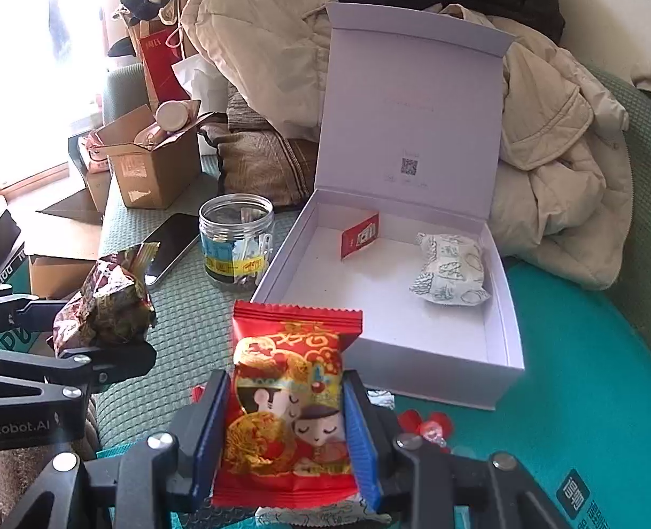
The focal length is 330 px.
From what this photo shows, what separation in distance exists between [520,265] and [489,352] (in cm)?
19.2

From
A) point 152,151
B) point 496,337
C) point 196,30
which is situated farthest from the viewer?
point 152,151

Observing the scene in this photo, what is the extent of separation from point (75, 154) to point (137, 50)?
1.917 ft

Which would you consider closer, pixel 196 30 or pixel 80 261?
pixel 196 30

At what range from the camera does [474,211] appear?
0.375 m

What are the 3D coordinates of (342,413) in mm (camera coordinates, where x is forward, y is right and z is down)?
(103, 7, 50)

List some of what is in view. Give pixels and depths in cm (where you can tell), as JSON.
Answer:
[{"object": "open white box", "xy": [508, 345], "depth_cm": 24.5}, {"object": "small red sachet", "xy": [361, 233], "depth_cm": 38.0}, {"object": "clear jar", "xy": [235, 243]}, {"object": "red snack packet", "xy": [286, 404], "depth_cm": 10.0}, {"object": "white patterned pouch", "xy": [449, 270], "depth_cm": 31.5}, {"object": "teal mat", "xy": [580, 404]}]

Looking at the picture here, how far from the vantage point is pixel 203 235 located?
311 millimetres

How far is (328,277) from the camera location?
0.358 meters

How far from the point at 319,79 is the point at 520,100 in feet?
0.936

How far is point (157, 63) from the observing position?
2.399 ft

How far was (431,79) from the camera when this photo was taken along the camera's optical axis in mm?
345

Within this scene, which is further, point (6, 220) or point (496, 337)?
point (6, 220)

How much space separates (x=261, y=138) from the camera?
46.4 centimetres

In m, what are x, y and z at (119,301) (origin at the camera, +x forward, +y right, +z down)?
(0.126, -0.091, 0.015)

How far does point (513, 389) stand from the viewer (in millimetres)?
260

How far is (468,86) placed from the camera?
0.338 metres

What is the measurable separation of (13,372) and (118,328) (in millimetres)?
57
